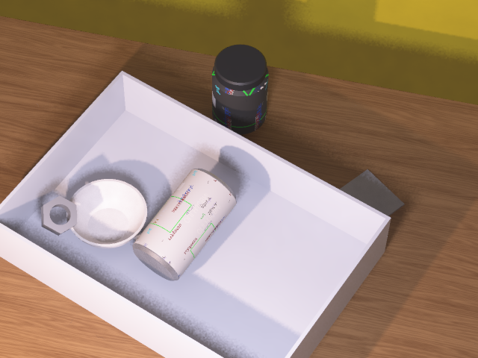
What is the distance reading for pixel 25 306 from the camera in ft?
5.556

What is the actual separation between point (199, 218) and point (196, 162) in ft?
0.478

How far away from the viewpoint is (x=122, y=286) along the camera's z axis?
67.21 inches

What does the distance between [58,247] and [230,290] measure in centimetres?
21.0

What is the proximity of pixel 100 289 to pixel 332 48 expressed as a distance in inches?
25.57

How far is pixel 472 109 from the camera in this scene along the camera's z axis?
1864 millimetres

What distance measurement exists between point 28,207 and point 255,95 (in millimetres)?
303

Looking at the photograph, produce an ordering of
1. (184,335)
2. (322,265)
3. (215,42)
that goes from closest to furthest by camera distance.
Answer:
1. (184,335)
2. (322,265)
3. (215,42)

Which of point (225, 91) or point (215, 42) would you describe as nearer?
point (225, 91)

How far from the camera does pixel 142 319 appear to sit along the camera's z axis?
1619 millimetres

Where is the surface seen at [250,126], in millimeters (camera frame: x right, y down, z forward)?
(14, -65, 1819)

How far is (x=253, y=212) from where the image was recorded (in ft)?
5.797

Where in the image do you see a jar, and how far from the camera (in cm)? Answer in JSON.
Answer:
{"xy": [240, 89], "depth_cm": 175.6}

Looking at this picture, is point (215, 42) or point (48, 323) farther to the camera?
point (215, 42)

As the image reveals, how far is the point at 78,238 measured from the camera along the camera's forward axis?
5.607ft

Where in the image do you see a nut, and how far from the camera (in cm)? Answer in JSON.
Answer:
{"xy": [67, 207], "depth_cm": 169.8}

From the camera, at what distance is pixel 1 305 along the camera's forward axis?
169.4cm

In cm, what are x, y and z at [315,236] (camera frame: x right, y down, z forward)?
(9.1, 6.9, 174.9)

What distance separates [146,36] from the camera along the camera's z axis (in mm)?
2192
